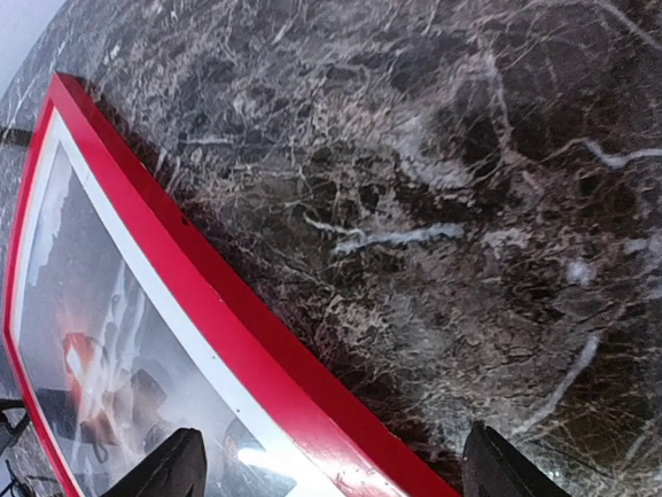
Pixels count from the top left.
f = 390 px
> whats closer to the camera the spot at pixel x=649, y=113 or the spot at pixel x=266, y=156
the spot at pixel x=649, y=113
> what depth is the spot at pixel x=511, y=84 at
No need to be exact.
11 centimetres
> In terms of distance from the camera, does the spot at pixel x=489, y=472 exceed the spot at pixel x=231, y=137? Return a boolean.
false
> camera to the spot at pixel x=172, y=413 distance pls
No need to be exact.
18 centimetres
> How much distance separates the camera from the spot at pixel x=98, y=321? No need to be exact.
23 centimetres
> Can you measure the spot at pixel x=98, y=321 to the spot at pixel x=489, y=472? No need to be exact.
24 centimetres
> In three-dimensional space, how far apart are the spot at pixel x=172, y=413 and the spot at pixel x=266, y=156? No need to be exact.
14 centimetres
